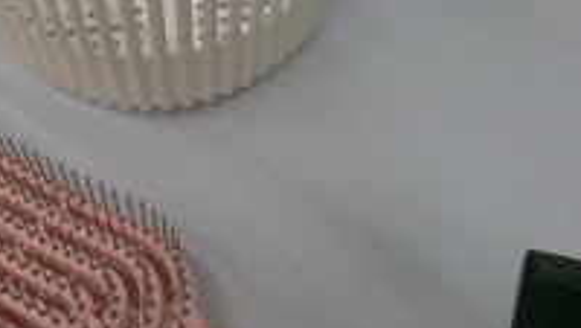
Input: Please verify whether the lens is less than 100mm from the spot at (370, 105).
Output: No
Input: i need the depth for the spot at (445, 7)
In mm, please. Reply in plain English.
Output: The z-distance from the camera to the spot at (445, 7) is 259mm.
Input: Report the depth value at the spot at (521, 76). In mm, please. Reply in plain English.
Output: Looking through the camera, the spot at (521, 76) is about 242mm away.
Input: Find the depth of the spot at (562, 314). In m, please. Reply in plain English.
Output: The spot at (562, 314) lies at roughly 0.084m from the camera.
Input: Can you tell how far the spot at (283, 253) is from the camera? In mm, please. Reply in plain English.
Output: From where the picture was taken, the spot at (283, 253) is about 194mm away.
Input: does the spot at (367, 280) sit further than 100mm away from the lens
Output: Yes
